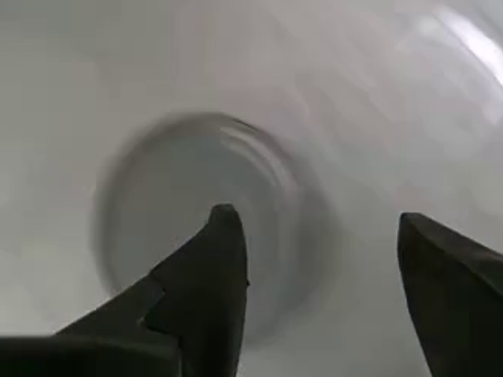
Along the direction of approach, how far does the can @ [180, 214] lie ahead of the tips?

~71 mm

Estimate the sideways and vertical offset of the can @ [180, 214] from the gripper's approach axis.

left by 46 mm / down by 34 mm

